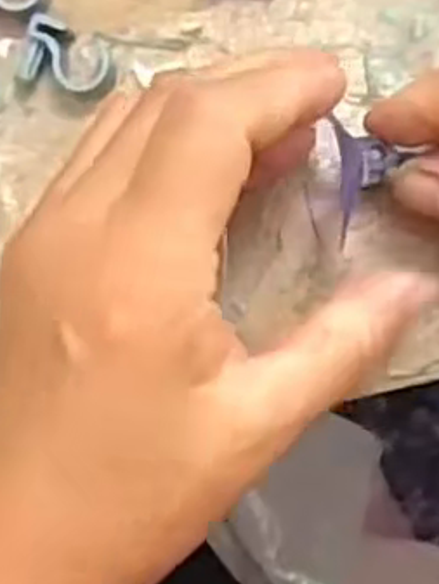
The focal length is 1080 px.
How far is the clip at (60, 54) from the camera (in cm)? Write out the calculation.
Edges: (22, 50), (116, 72)
Real size ~ 2.6 cm
Size in the image = sqrt((116 - 22)**2 + (72 - 50)**2) = 97 px
Depth = focal length * real size / size in the image = 1080 * 2.6 / 97 = 28.9 cm
